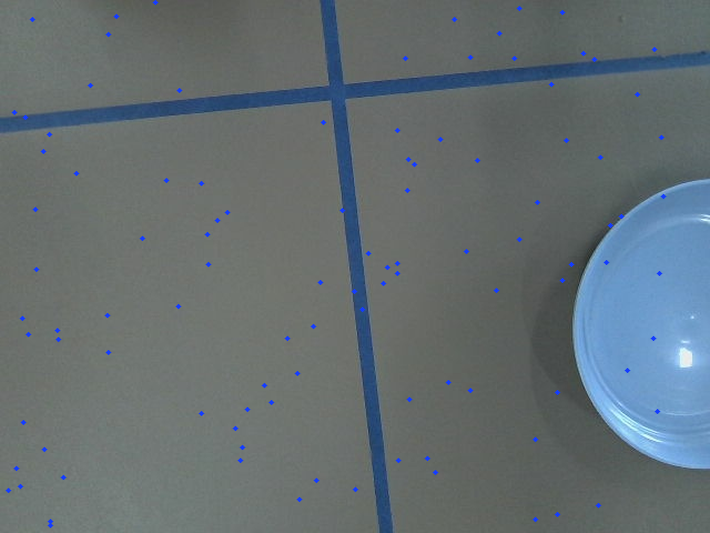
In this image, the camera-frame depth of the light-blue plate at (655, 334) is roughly 0.377 m.
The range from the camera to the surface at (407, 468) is 0.375 m.
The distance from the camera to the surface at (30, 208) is 0.350 m.
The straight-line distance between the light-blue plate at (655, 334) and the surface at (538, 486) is 0.141 m.
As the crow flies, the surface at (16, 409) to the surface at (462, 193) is 0.346 m.
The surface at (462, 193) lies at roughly 0.366 m from the camera.
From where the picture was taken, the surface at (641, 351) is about 0.377 m away.
